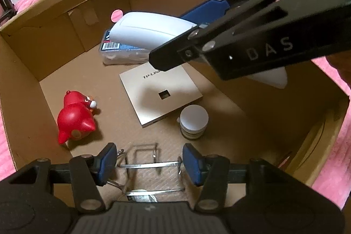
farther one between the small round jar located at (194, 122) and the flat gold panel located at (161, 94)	the flat gold panel
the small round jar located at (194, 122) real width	3.1 cm
